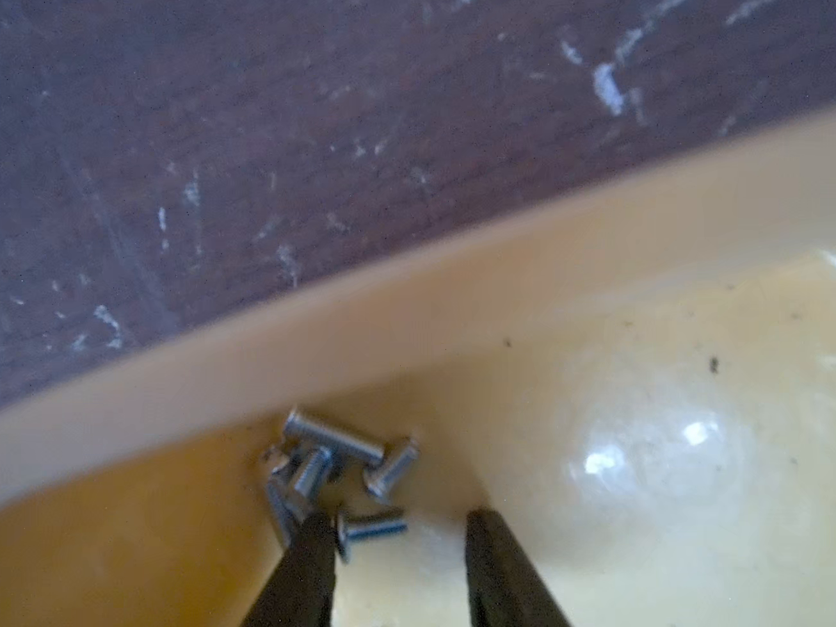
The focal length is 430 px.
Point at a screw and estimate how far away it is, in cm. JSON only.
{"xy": [383, 478], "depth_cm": 9.2}
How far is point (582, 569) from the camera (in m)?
0.09
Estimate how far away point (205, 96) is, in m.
0.09
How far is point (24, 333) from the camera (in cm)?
10.7
